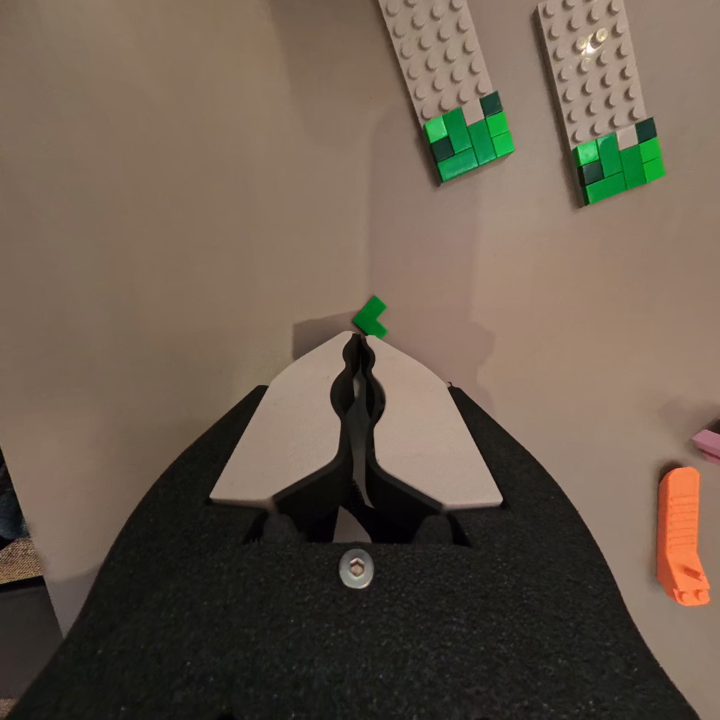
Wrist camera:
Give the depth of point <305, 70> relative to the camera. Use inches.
5.1 inches.
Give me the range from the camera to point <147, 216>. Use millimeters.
138 millimeters.
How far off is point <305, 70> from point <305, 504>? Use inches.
6.6 inches.
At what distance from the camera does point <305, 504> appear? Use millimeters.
67 millimeters.
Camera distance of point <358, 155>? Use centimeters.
13.4 centimeters.
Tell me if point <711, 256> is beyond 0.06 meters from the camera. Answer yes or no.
Yes.
